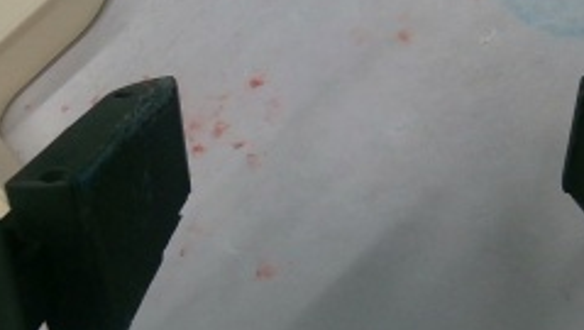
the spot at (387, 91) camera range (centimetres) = 14
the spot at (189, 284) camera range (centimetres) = 14
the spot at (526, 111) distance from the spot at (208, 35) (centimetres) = 10
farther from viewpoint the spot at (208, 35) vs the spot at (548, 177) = spot at (208, 35)
